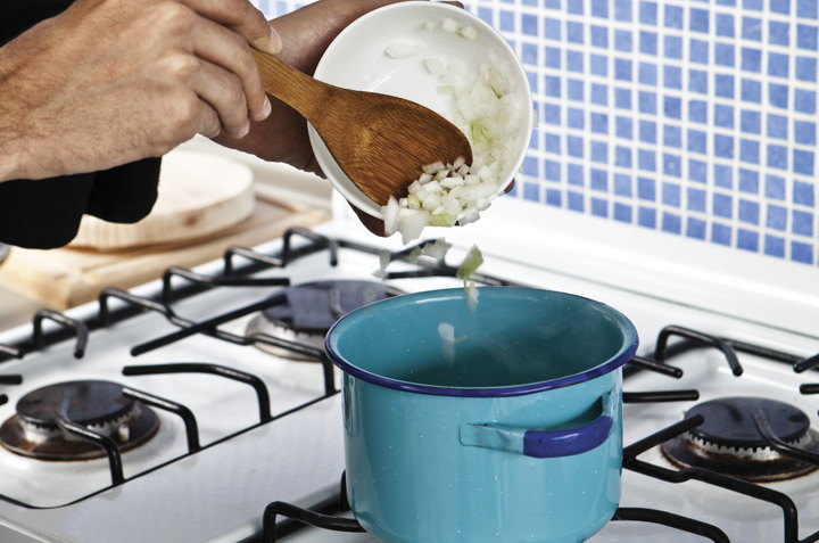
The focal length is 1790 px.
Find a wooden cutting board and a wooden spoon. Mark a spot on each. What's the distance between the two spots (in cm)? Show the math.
Wooden cutting board: pixel (181, 205), depth ~ 146.8 cm
Wooden spoon: pixel (369, 129), depth ~ 107.3 cm
Offset across the image ~ 16.6 cm
Depth offset = 146.8 - 107.3 = 39.5 cm
Distance = sqrt(offset across the image**2 + depth offset**2) = sqrt(16.6**2 + 39.5**2) = 42.8 cm
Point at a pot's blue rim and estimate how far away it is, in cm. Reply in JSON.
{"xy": [504, 389], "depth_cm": 87.2}
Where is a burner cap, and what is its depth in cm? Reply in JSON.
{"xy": [313, 312], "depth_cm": 124.4}
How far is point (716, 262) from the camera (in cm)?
124.9
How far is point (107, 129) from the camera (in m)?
0.971
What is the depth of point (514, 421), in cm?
88.0
